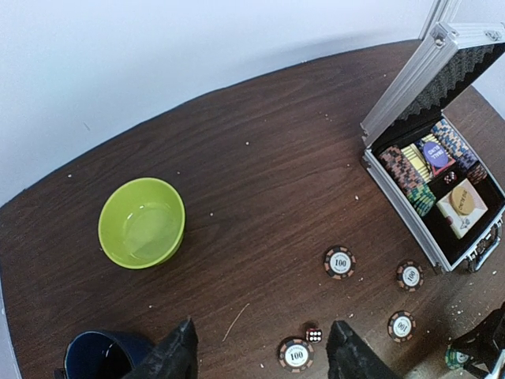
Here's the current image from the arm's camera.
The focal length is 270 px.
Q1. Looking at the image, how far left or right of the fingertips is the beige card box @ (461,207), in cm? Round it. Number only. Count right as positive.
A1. 29

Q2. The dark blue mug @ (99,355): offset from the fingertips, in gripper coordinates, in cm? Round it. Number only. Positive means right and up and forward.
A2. (-19, -18, 7)

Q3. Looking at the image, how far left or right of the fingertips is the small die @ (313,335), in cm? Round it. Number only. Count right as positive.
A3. 6

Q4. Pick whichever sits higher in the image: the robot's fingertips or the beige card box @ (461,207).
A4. the beige card box @ (461,207)

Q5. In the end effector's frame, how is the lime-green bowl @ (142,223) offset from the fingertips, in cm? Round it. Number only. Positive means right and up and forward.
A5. (-16, -8, 22)

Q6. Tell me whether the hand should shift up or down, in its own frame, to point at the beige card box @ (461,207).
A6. down

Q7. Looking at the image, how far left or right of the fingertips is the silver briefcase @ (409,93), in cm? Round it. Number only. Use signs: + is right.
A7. 16

